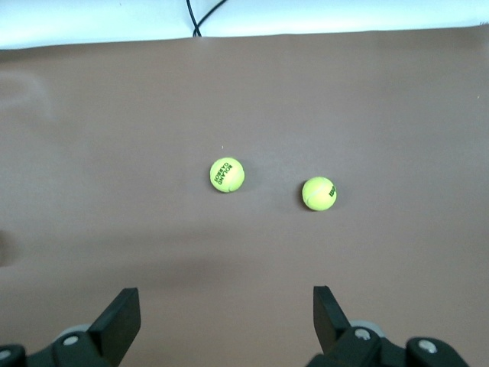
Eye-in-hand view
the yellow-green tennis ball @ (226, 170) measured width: 65 mm
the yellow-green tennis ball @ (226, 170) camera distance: 566 mm
